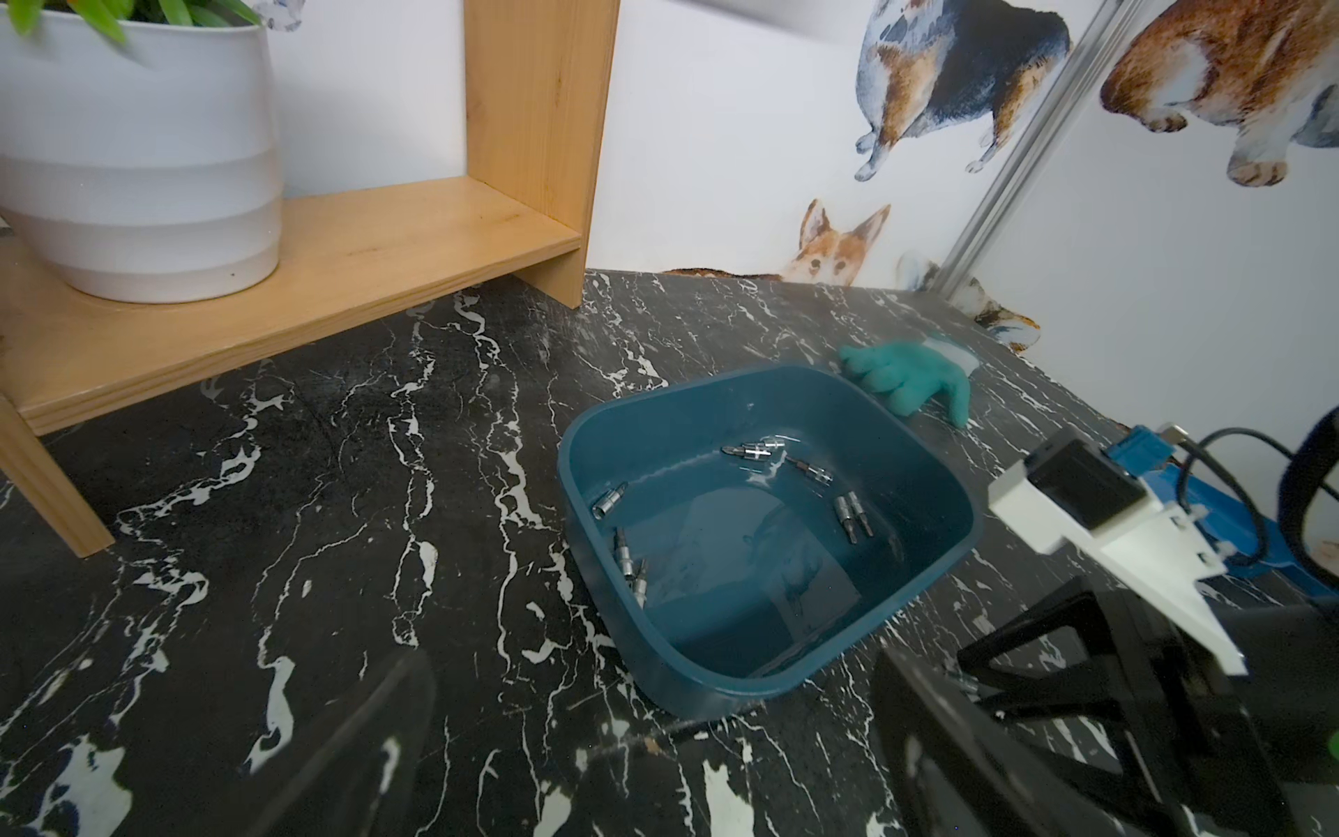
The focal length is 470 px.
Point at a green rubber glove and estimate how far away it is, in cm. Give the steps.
Pixel: (904, 370)
Opposite edges: (844, 367), (969, 391)
Size in the image = sqrt((969 - 844)**2 + (391 - 367)**2) = 127 px
Real size ~ 13.6 cm
Depth = focal length * real size / size in the image = 470 * 13.6 / 127 = 50.3 cm
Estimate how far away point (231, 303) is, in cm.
25.2
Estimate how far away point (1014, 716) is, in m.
0.242
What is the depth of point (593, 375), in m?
0.403
